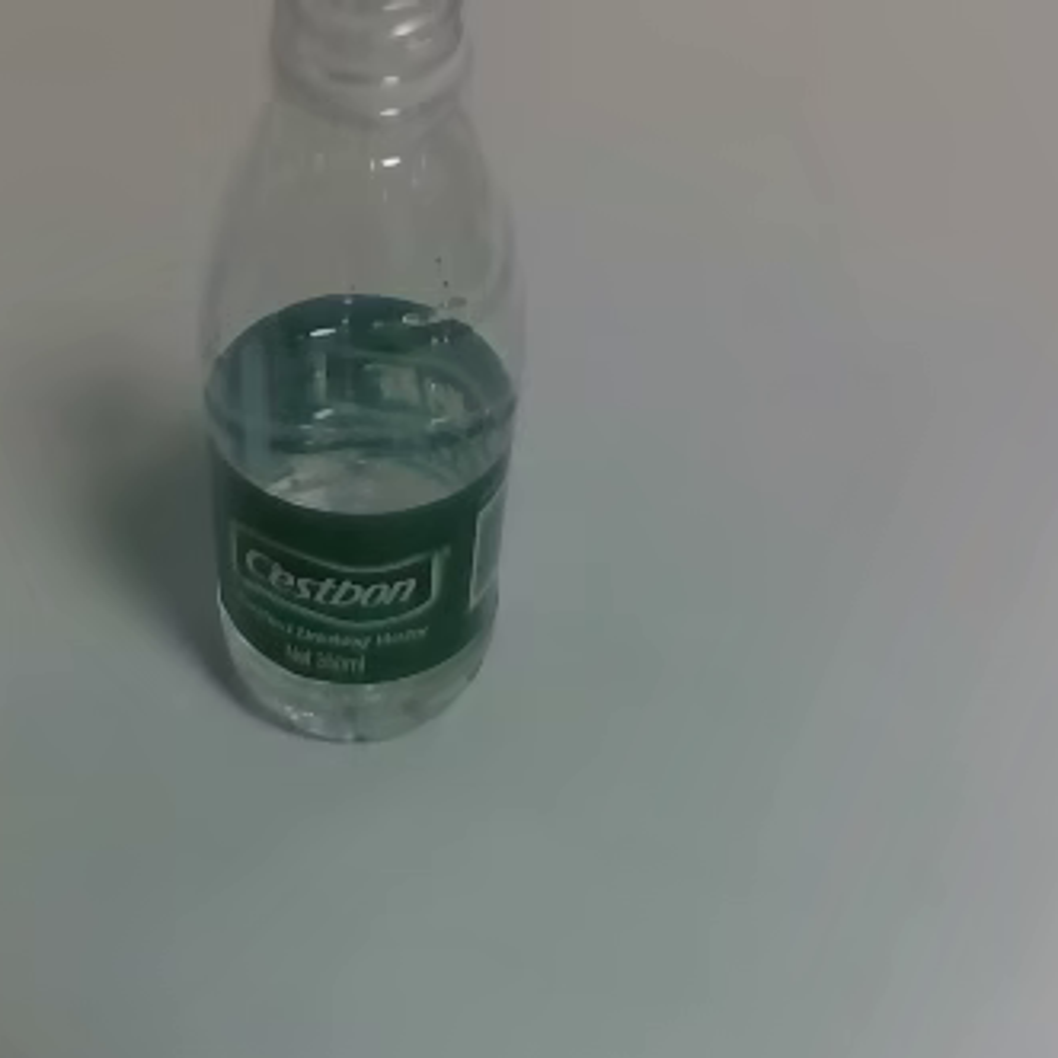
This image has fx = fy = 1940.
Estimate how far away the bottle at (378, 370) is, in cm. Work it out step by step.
Physical span: about 5.7 cm
Edges: (206, 370), (519, 370)
Span in the image = 519 - 206 = 313 px
Depth = focal length * physical span / span in the image = 1940 * 5.7 / 313 = 35.3 cm
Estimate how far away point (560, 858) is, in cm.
41.0
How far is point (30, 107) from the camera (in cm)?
55.1
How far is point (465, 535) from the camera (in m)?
0.37
